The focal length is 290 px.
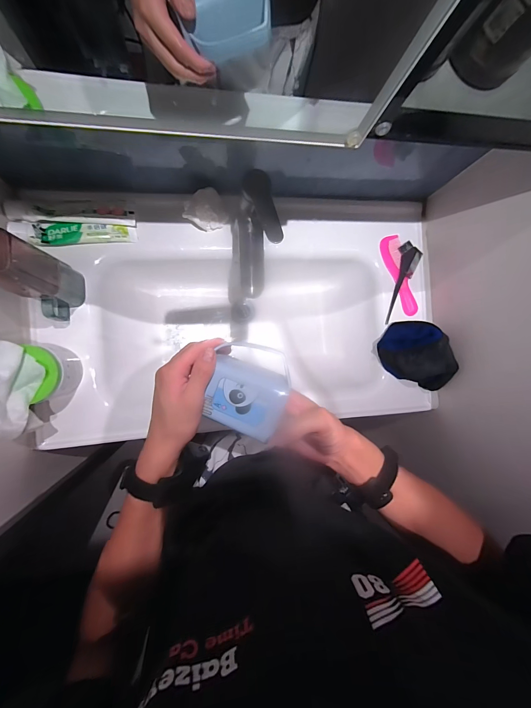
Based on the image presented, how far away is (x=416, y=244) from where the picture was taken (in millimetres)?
644

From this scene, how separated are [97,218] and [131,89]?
0.881 ft

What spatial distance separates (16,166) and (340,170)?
56.7 cm

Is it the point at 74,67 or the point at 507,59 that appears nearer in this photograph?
the point at 507,59

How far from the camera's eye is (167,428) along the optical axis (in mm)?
310

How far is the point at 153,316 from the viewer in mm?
657

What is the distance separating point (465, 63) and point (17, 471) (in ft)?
2.543

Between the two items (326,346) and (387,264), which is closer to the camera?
(387,264)

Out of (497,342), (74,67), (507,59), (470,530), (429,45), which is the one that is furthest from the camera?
(74,67)

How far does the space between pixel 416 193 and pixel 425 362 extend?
347mm

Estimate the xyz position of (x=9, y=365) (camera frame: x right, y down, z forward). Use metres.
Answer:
(-0.362, 0.017, 0.410)

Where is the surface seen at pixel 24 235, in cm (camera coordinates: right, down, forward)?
(-40.4, -19.9, 48.6)

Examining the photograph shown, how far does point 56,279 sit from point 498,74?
58.1 cm

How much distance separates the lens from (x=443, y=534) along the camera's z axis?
1.076 ft

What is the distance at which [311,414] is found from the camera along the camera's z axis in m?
0.293

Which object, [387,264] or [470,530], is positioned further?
[387,264]

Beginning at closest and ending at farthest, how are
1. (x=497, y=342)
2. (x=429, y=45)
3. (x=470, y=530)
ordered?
(x=429, y=45)
(x=470, y=530)
(x=497, y=342)

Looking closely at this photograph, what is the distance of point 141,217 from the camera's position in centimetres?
55.7

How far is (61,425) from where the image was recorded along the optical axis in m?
0.524

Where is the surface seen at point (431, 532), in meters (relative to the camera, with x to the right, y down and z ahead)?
(0.189, 0.204, 0.331)

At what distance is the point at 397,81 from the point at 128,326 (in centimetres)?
57.2

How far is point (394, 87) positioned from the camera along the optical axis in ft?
0.691

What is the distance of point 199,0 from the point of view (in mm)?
325
